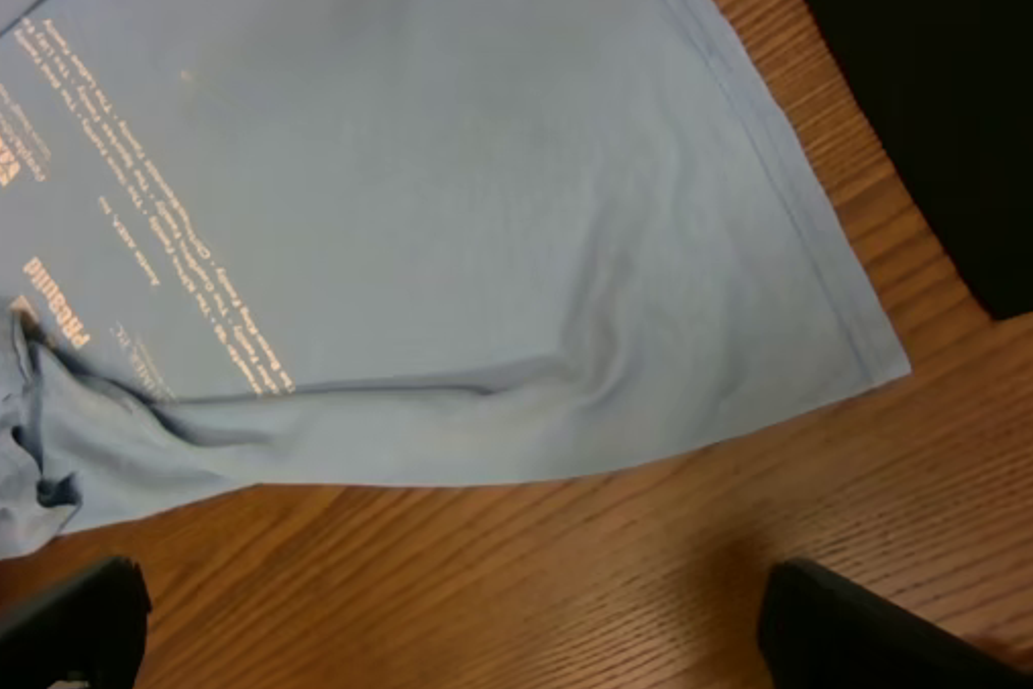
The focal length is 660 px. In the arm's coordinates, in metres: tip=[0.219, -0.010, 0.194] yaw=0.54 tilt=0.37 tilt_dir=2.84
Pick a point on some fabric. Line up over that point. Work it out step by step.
Fabric: pixel (402, 233)
Where the gripper would land: (571, 359)
Offset right in the image ≈ -0.077 m
Offset up in the image ≈ 0.054 m
Image right, in the arm's axes = (cos(yaw), sin(yaw)) = (cos(0.54), sin(0.54)) = (0.858, 0.514)
Image up, in the arm's axes = (-sin(yaw), cos(yaw)) = (-0.514, 0.858)
Move = offset right × image right + offset up × image up = -0.077 × (0.858, 0.514) + 0.054 × (-0.514, 0.858) = (-0.094, 0.007) m
Goal = tip + move = (0.219, -0.010) + (-0.094, 0.007) = (0.125, -0.003) m
Distance to move = √((-0.094)² + 0.007²) = 0.094 m
Already lined up (within 0.02 m)? 0.094 ≥ 0.02, so no
